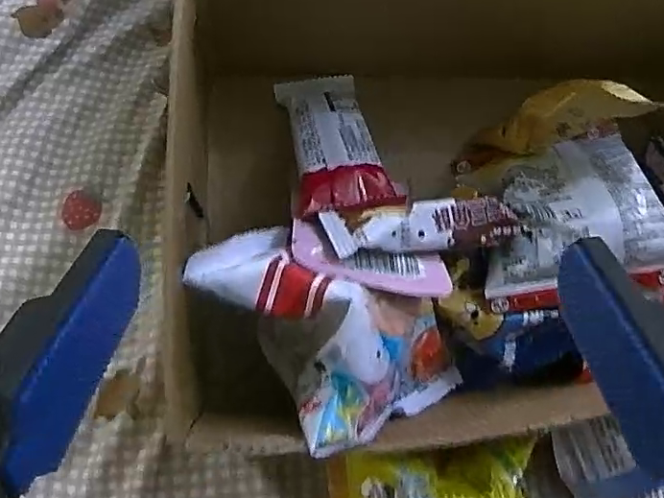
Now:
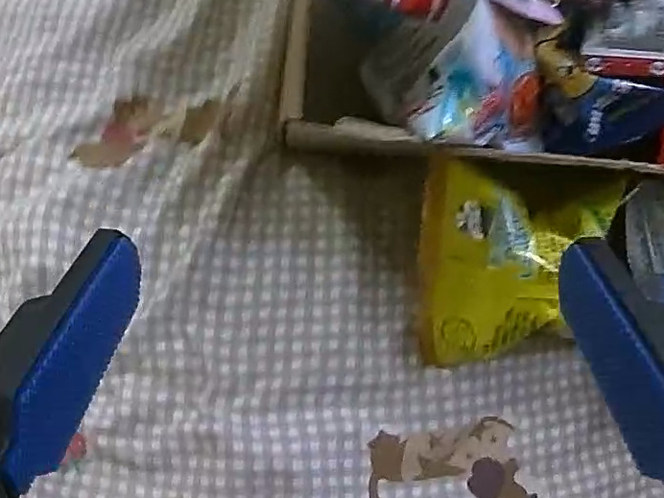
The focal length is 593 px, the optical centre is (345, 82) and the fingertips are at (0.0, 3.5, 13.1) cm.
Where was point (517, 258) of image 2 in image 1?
out of view
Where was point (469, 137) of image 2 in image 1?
[355, 438]
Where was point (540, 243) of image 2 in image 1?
out of view
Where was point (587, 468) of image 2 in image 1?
out of view
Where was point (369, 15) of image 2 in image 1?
[248, 314]
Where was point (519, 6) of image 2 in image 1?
[403, 282]
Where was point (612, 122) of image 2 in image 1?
[528, 346]
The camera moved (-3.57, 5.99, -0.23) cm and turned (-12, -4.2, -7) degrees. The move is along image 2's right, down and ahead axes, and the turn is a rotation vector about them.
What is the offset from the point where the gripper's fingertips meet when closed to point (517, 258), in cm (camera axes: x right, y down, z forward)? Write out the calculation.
In image 1: out of view, so can't triangulate
Depth by eye: about 19.0 cm
Right of the camera: about 5.9 cm
Down from the camera: about 6.0 cm
Offset = (right, down, depth) - fingertips = (5.9, 6.0, 19.0) - (0.0, 3.5, 13.1) = (5.9, 2.5, 5.9) cm
Is that point where the fingertips would close? no
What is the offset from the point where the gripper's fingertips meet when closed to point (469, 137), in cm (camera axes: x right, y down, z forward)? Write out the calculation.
In image 1: (355, 438)
Lens distortion: too large to triangulate
Depth by eye: about 18.7 cm
Right of the camera = (x - centre x) * depth / focal length = (469 - 345) * 18.7 / 593 = 3.9 cm
Down from the camera = (y - centre y) * depth / focal length = (137 - 82) * 18.7 / 593 = 1.7 cm
Offset = (right, down, depth) - fingertips = (3.9, 1.7, 18.7) - (0.0, 3.5, 13.1) = (3.9, -1.8, 5.6) cm
Is that point where the fingertips would close? no
